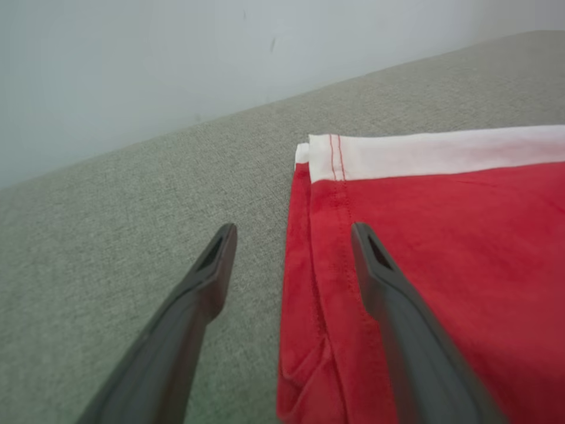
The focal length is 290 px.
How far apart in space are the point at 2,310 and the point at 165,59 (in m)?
0.262

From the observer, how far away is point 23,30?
21.8 cm

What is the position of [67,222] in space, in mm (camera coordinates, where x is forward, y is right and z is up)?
(139, -104, -5)

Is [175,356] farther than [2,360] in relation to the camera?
No

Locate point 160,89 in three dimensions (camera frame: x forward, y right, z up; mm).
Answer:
(298, -128, 129)

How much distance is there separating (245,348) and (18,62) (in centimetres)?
30.4

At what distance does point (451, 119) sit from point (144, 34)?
0.912 feet

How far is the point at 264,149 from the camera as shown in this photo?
18.5 cm

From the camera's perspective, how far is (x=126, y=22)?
0.249m

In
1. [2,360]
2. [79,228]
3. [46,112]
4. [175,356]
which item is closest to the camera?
[175,356]

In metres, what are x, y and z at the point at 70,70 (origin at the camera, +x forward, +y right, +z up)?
(0.251, -0.191, 0.127)

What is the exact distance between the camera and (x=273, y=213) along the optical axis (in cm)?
13.7

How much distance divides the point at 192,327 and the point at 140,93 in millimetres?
295

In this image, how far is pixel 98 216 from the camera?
14.1 cm

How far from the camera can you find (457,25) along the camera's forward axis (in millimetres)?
424

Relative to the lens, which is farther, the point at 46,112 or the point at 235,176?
the point at 46,112

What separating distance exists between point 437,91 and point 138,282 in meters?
0.279

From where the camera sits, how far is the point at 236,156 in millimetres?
181

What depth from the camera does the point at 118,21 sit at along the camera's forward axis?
9.64 inches

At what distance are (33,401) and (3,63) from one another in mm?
280

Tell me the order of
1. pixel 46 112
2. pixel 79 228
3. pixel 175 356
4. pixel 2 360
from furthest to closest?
pixel 46 112 > pixel 79 228 > pixel 2 360 > pixel 175 356

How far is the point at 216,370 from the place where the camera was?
0.284ft

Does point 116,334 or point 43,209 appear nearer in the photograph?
point 116,334
